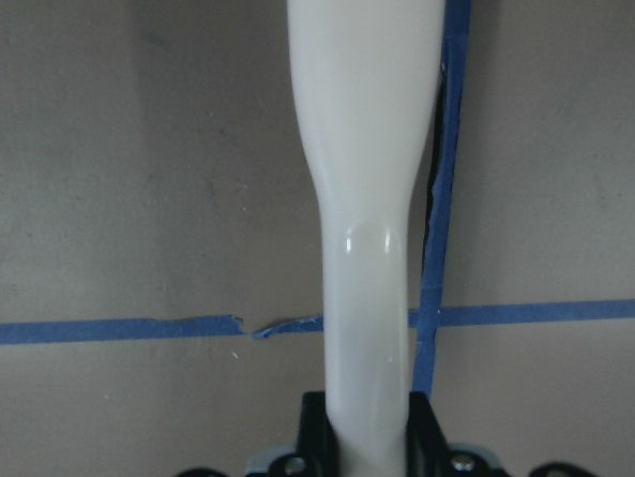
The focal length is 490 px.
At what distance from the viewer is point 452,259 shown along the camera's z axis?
212 millimetres

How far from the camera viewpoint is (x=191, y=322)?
214mm

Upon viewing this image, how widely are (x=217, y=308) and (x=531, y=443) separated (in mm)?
176

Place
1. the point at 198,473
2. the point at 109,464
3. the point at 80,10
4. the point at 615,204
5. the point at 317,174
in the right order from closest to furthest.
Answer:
the point at 198,473
the point at 317,174
the point at 80,10
the point at 615,204
the point at 109,464

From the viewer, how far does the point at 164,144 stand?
187mm

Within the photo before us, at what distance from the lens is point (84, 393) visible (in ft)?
0.728

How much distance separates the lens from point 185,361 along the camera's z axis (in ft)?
0.723

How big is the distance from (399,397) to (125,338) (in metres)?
0.128

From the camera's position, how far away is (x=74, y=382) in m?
0.219

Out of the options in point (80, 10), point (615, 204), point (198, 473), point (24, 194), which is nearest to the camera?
point (198, 473)

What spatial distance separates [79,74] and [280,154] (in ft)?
0.247

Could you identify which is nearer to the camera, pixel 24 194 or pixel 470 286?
pixel 24 194

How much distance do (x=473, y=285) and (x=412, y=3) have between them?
0.424 ft

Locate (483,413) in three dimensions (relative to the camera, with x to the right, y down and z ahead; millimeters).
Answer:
(83, 87, 244)

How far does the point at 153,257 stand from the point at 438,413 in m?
0.153

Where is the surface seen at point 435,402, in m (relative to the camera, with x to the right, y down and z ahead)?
(0.057, 0.080, 0.239)

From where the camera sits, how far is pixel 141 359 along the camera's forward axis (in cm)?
21.8

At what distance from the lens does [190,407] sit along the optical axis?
0.229m

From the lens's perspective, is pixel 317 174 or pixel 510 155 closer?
pixel 317 174

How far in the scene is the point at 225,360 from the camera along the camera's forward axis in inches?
8.73

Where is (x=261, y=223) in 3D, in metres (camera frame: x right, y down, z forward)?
(-0.022, -0.006, 0.201)

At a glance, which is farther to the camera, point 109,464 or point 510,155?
point 109,464

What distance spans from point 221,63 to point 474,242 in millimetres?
125
